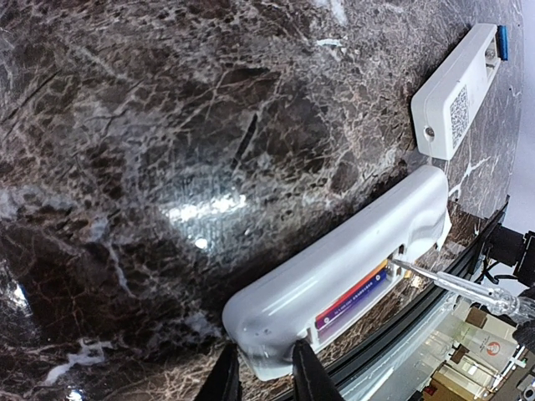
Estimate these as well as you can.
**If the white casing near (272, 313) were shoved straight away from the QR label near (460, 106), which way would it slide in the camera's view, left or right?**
Left.

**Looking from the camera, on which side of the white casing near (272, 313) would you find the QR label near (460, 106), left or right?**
Right.

